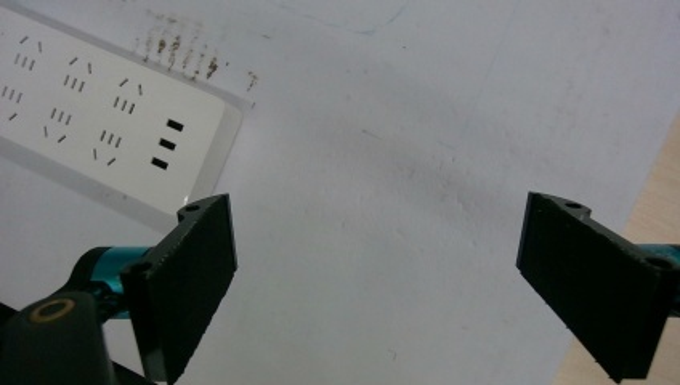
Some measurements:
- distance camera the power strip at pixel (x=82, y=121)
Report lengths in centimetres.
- By my estimate, the power strip at pixel (x=82, y=121) is 24 centimetres from the camera.
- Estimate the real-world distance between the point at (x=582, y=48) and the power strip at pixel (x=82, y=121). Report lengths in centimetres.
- Taking depth into account, the point at (x=582, y=48) and the power strip at pixel (x=82, y=121) are 35 centimetres apart.
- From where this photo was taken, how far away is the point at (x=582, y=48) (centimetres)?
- Measured from the camera, the point at (x=582, y=48) is 24 centimetres away.
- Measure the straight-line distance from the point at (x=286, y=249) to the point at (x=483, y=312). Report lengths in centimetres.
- The Euclidean distance from the point at (x=286, y=249) to the point at (x=483, y=312) measures 14 centimetres.
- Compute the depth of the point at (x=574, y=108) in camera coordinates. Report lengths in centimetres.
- In camera coordinates, the point at (x=574, y=108) has a depth of 24 centimetres.
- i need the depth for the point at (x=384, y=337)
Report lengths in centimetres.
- The point at (x=384, y=337) is at a depth of 25 centimetres.
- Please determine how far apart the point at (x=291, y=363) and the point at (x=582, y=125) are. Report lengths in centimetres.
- The distance separating the point at (x=291, y=363) and the point at (x=582, y=125) is roughly 26 centimetres.
